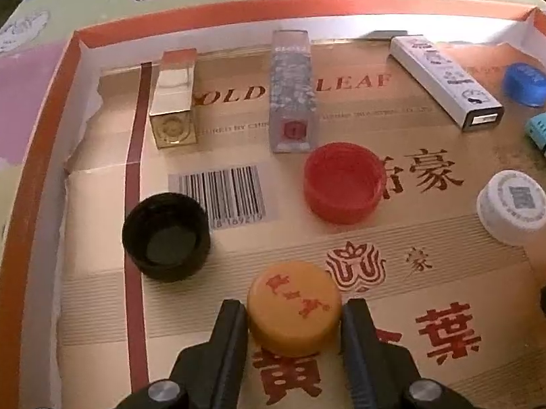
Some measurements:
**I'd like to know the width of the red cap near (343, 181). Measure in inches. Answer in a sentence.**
The estimated width of the red cap near (343, 181) is 1.2 inches.

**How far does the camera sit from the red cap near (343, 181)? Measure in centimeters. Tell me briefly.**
The red cap near (343, 181) sits 15.0 centimeters from the camera.

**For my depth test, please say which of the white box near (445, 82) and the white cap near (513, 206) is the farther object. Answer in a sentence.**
Checking the white box near (445, 82) against the white cap near (513, 206), the farther from the camera turns out to be the white box.

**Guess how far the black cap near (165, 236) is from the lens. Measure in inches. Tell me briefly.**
The black cap near (165, 236) sits 5.5 inches from the camera.

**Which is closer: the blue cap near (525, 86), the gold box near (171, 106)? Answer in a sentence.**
In the comparison between the blue cap near (525, 86) and the gold box near (171, 106), the closer to the camera is the gold box.

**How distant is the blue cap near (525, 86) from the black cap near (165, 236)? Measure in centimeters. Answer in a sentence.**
As the crow flies, the black cap near (165, 236) to the blue cap near (525, 86) is 20.1 centimeters.

